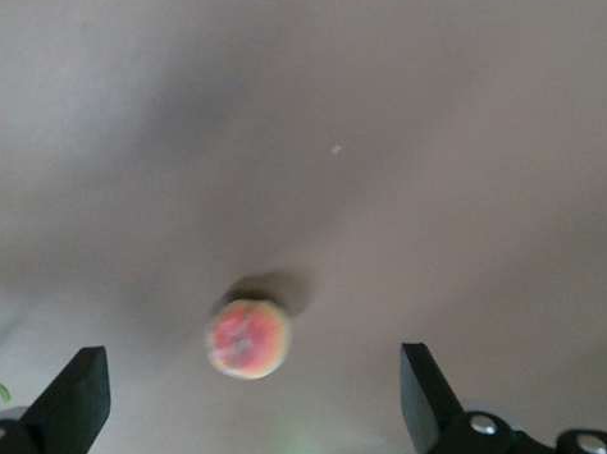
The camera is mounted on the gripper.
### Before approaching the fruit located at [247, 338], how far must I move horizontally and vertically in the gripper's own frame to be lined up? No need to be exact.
Move the gripper 2 centimeters left and 12 centimeters down.

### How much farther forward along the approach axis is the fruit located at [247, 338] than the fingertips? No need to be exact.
Something like 27 centimeters.

